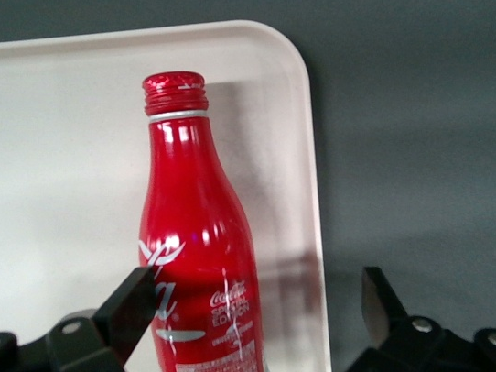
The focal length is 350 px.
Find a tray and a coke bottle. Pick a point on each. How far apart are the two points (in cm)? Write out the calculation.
Tray: pixel (62, 116), depth ≈ 19.4 cm
Coke bottle: pixel (196, 234), depth ≈ 14.5 cm
Offset in the image plane ≈ 10.1 cm
Depth offset = 19.4 - 14.5 = 4.9 cm
Straight-line distance = √(offset in the image plane² + depth offset²) = √(10.1² + 4.9²) = 11.2 cm
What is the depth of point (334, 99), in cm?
19.3
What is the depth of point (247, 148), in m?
0.194
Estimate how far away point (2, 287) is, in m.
0.198
